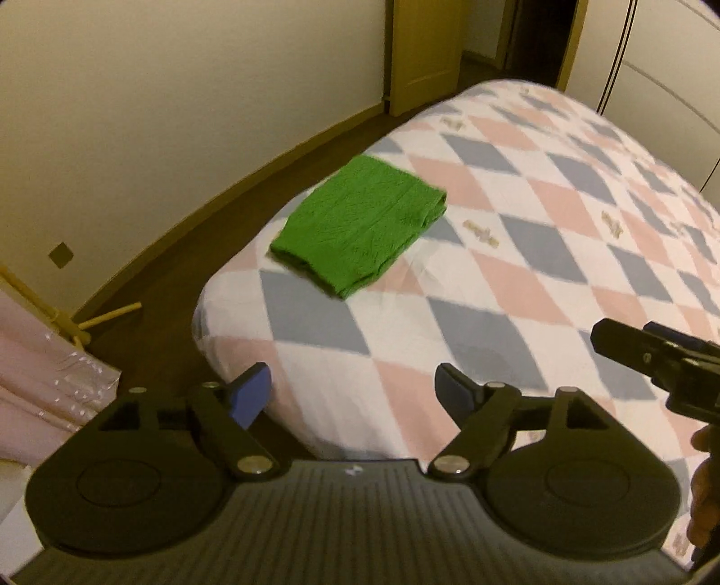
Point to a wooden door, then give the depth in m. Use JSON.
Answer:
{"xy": [423, 45], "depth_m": 1.578}

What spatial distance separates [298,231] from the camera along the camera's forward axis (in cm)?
53.8

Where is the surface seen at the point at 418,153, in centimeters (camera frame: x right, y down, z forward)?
(14.3, -31.6, 72.0)

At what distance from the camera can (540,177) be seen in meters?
0.67

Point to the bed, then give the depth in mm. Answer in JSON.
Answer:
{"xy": [517, 288], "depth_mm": 541}

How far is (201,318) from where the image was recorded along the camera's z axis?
54.1cm

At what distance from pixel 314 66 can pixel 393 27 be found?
529mm

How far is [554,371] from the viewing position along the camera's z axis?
0.45 m

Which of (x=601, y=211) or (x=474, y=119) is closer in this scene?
(x=601, y=211)

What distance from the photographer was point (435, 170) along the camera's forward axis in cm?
68.9

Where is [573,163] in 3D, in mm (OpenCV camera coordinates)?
(562, -328, 690)

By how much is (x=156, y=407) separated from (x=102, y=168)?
4.049 ft

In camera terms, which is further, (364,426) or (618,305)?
(618,305)

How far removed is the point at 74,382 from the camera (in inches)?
25.43

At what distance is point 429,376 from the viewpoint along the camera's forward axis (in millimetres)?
441

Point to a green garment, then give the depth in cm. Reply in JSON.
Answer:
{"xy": [360, 224], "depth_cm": 53.7}

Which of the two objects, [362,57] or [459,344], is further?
[362,57]

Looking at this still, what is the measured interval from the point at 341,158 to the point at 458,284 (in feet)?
4.32

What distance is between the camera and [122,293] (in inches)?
46.26

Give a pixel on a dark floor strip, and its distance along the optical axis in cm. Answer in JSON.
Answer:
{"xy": [189, 238], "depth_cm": 134.2}

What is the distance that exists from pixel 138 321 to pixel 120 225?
383 mm
